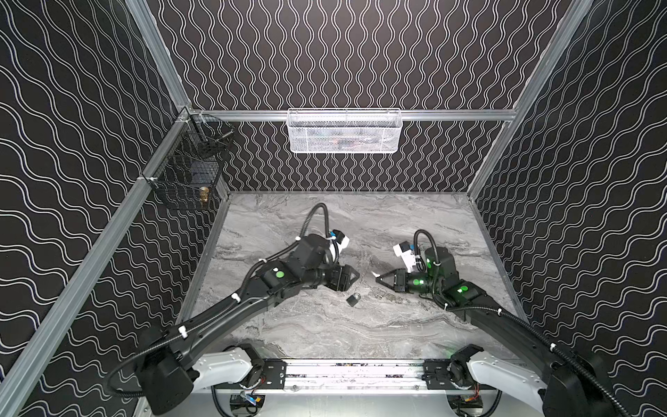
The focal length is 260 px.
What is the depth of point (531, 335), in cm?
47.6
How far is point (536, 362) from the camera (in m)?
0.451
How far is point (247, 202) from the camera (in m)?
1.210
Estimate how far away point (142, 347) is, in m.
0.413
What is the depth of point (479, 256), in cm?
101.4
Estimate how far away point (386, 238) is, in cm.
106.0
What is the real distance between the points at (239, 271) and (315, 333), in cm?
36.7
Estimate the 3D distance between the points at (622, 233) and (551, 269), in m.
0.241
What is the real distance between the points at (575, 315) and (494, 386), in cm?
33.8
